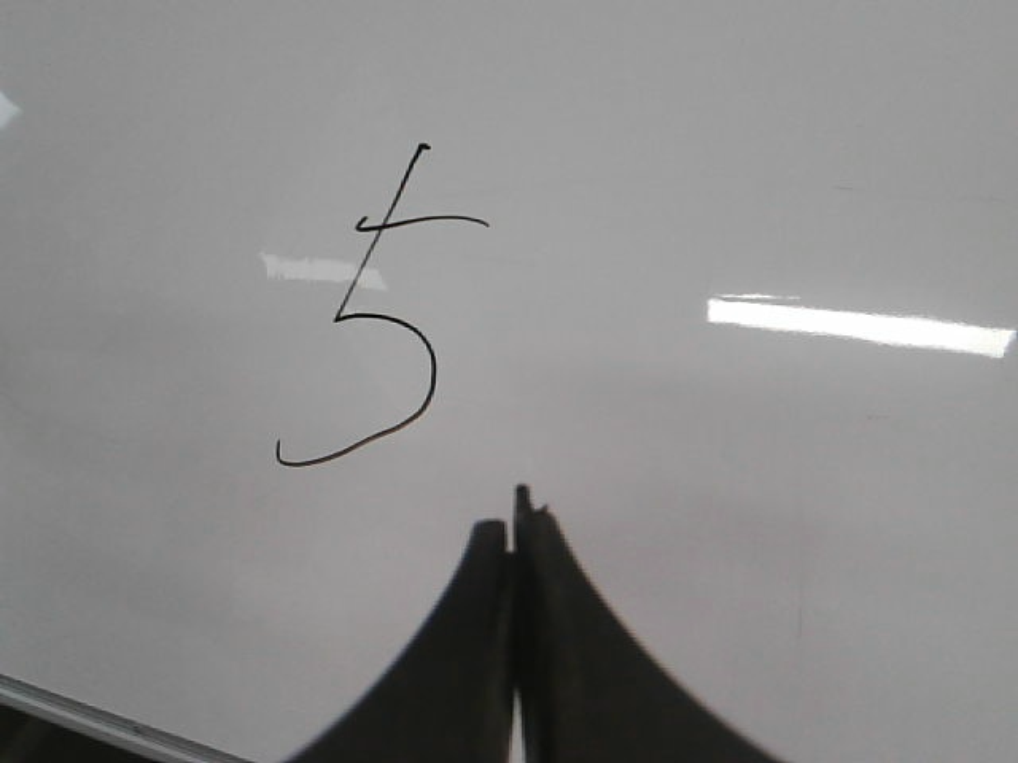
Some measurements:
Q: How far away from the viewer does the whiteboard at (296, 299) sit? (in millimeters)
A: It's 444 mm away.
